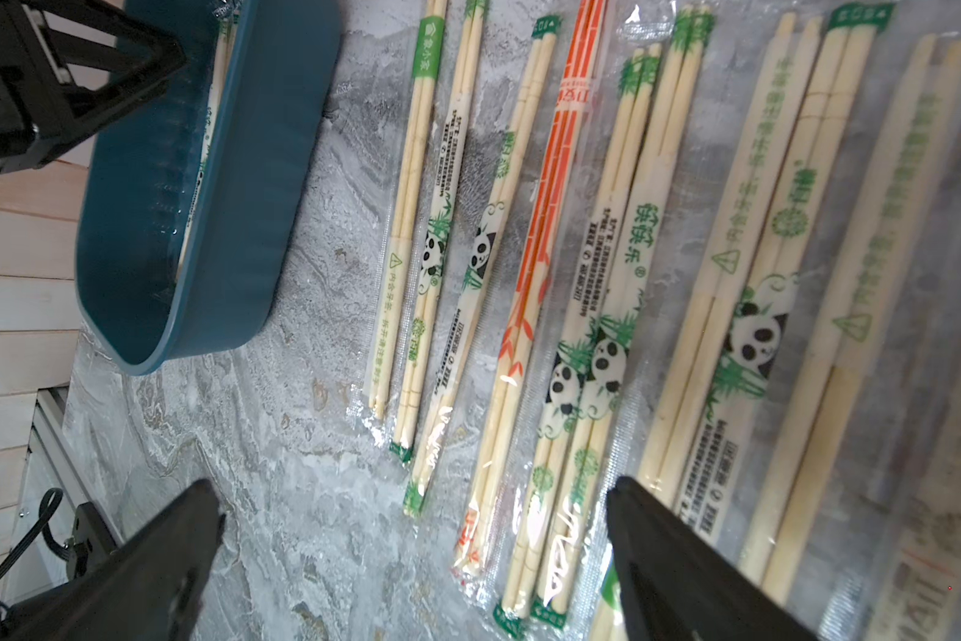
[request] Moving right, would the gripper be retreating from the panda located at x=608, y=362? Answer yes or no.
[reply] No.
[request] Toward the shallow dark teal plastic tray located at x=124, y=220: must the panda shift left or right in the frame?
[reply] left
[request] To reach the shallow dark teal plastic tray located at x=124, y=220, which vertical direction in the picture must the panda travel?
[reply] up
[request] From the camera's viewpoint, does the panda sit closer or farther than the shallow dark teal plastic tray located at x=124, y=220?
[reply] closer
